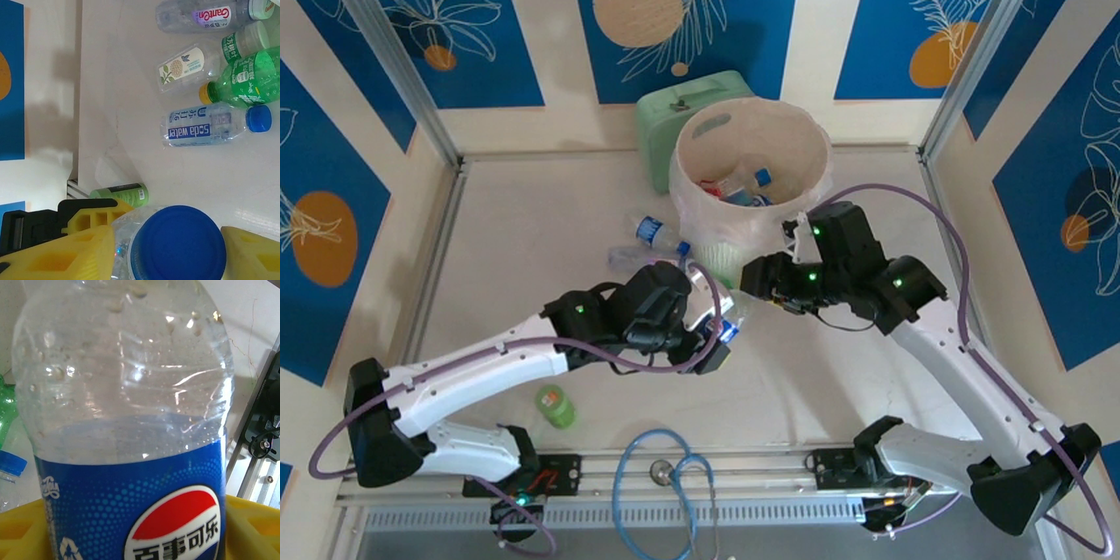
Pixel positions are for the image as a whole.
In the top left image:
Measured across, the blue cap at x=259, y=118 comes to 28 mm.
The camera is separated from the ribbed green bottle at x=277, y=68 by 250 mm.
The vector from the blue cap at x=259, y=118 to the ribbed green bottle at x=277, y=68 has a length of 58 mm.
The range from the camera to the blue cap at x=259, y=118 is 282 mm.
